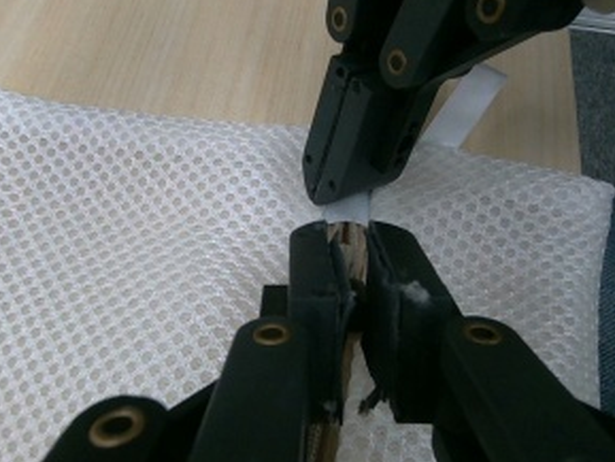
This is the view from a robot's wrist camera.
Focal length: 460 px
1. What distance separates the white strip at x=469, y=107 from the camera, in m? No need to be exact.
It's roughly 0.14 meters from the lens.
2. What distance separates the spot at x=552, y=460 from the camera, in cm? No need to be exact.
I'd say 5 centimeters.
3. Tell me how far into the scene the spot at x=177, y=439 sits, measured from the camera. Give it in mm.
59 millimeters, roughly.
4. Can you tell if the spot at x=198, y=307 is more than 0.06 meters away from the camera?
Yes
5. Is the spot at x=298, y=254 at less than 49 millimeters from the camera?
No
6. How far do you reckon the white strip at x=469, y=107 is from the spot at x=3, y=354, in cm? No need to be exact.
Straight line: 14 centimeters.
